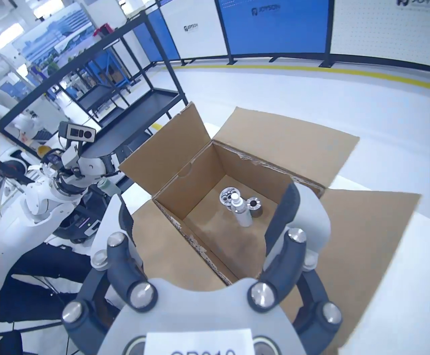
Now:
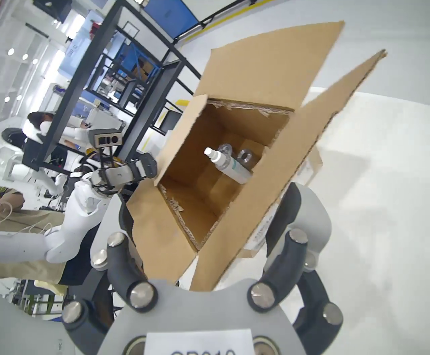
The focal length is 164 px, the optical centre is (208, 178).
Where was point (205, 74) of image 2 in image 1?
[228, 124]
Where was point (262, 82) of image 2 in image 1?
[294, 156]
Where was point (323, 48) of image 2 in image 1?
[344, 150]
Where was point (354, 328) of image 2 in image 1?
out of view
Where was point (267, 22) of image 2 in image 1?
[241, 83]
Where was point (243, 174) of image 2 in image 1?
[248, 220]
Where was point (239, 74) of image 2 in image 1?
[269, 139]
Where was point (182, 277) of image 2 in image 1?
hidden
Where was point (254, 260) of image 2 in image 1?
hidden
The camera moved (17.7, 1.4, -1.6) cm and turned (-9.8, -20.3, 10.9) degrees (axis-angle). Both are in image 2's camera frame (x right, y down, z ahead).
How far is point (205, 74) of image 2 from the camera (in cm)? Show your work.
Match in image 1: (228, 124)
Lens distortion: too large to triangulate
Depth ≈ 40.7 cm
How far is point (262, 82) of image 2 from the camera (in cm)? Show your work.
Match in image 1: (294, 156)
Lens distortion: too large to triangulate
Depth ≈ 25.2 cm
